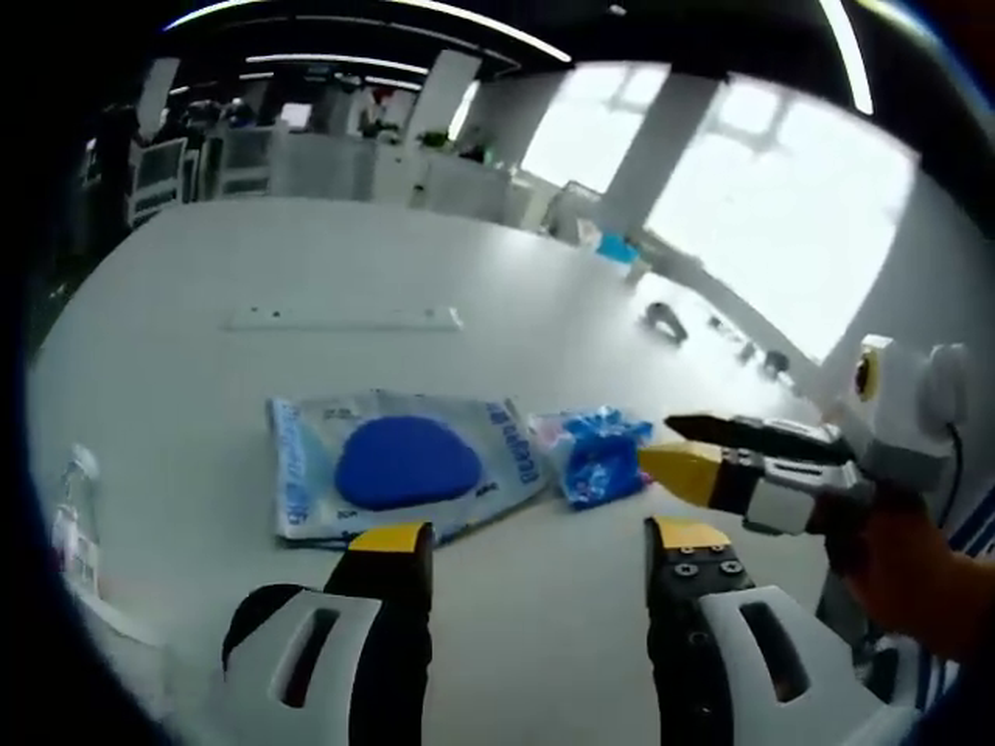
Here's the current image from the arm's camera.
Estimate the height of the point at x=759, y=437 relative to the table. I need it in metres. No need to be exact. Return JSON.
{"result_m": 0.15}

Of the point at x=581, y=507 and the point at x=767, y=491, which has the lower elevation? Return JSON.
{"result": "point at x=581, y=507"}

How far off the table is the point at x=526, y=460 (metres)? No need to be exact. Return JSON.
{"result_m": 0.02}

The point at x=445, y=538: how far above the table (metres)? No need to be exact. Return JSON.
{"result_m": 0.00}

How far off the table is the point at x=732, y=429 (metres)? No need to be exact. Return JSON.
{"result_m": 0.14}

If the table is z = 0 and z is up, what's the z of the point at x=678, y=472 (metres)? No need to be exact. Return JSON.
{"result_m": 0.13}

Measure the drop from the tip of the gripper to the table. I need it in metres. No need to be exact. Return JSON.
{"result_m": 0.11}

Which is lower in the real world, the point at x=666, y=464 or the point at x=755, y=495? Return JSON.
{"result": "point at x=666, y=464"}

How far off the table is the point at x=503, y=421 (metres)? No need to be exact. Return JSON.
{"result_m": 0.02}

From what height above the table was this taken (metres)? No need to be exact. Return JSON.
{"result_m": 0.22}

